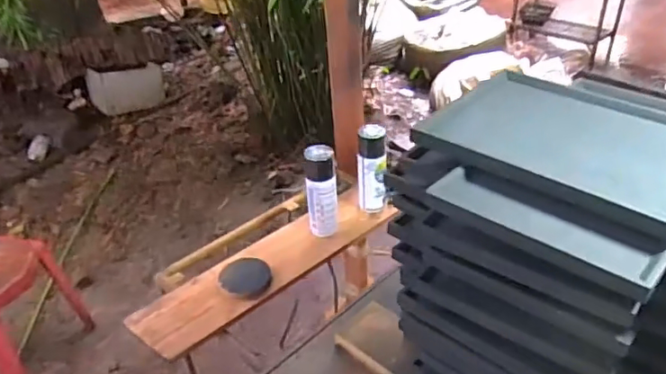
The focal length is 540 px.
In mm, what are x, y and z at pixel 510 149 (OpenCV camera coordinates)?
(212, -44, 627)

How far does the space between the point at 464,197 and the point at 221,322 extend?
665 mm

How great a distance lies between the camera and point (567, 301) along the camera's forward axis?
53.3cm

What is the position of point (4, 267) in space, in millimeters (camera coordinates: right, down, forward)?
(-1180, 297, 2075)

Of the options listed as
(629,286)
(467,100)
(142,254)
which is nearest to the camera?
(629,286)

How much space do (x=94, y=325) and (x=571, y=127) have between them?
2239mm

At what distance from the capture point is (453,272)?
2.055ft

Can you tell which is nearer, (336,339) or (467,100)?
(467,100)

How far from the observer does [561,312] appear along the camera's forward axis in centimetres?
54.4

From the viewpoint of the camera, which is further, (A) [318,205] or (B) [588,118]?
(A) [318,205]

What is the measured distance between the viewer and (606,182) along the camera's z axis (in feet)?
1.82

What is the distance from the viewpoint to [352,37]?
122.0cm

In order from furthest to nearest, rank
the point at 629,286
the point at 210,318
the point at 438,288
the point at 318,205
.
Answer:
the point at 318,205 > the point at 210,318 > the point at 438,288 > the point at 629,286

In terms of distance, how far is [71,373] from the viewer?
2.05 metres

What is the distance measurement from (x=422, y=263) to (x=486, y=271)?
8.4cm

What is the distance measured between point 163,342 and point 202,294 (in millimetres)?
133

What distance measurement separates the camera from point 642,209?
20.10 inches

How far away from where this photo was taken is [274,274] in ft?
3.75

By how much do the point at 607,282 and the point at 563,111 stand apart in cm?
29.4

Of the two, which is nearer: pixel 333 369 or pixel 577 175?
pixel 577 175

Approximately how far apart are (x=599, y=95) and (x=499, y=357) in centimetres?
40.0

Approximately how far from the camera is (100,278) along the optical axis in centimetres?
245.2

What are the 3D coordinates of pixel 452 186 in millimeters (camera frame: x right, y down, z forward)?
(135, 0, 598)
